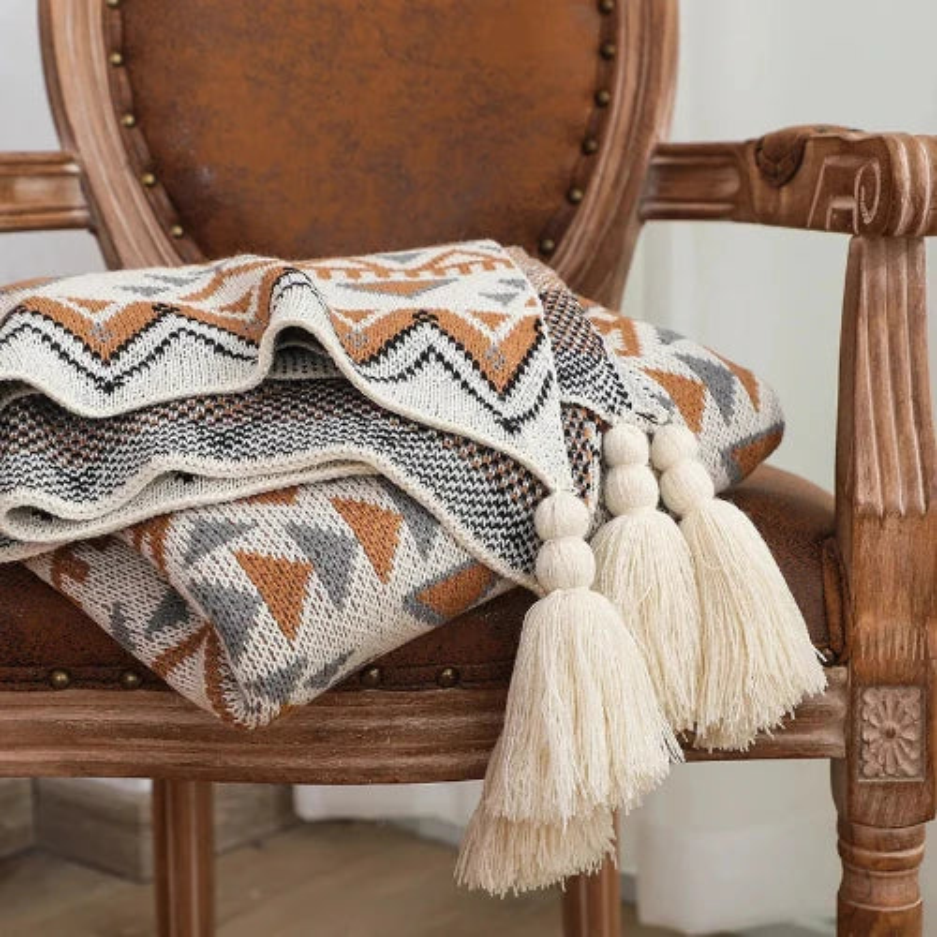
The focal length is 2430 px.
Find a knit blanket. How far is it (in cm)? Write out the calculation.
Position in the image: (343, 531)
Opposite edges: (34, 570), (771, 396)
Apparent size = √((771 − 34)² + (570 − 396)²) = 757 px
Physical size ≈ 42.8 cm
Depth = focal length × physical size / apparent size = 2430 × 42.8 / 757 = 137.4 cm
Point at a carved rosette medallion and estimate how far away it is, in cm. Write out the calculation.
Position in the image: (891, 733)
Opposite edges: (891, 780), (892, 686)
Apparent size = √((892 − 891)² + (780 − 686)²) = 94 px
Physical size ≈ 5.7 cm
Depth = focal length × physical size / apparent size = 2430 × 5.7 / 94 = 147.4 cm
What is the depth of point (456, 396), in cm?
139.9
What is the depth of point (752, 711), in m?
1.420
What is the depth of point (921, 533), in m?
1.461
